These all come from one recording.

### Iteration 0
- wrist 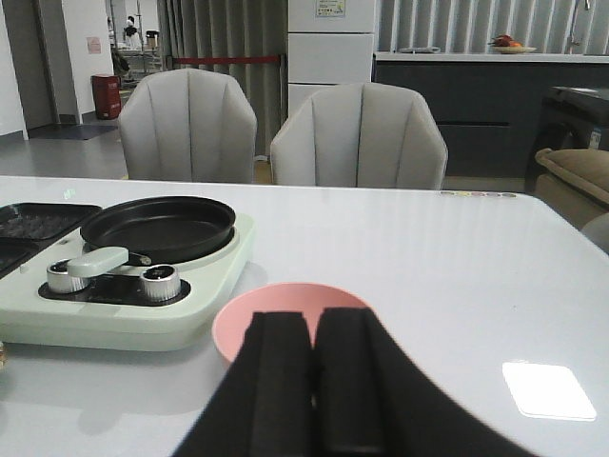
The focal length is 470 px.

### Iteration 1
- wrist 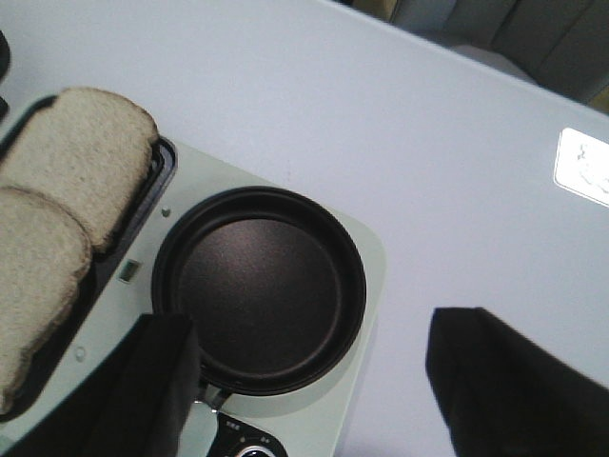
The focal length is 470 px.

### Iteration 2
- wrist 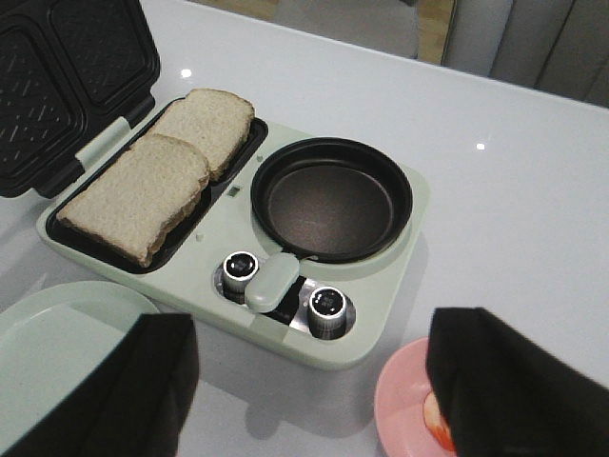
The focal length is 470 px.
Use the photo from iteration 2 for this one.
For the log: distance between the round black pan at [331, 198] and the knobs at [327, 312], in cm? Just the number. 14.9
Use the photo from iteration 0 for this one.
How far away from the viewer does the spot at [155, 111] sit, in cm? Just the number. 173.6
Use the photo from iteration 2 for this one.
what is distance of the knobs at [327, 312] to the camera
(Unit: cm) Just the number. 38.8
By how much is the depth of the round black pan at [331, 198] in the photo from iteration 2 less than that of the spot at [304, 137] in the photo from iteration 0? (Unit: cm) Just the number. 82.6
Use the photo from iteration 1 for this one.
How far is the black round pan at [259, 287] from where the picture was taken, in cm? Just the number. 37.9
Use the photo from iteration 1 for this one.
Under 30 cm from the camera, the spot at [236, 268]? no
